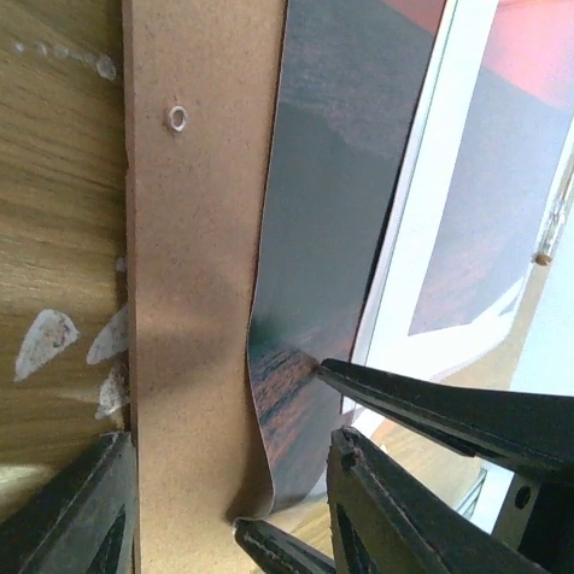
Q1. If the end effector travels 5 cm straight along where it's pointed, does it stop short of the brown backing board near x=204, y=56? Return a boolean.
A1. False

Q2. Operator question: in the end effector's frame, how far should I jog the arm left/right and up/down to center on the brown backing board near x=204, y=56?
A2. Left 0.5 cm / up 7.3 cm

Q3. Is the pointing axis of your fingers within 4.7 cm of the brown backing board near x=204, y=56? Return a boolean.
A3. False

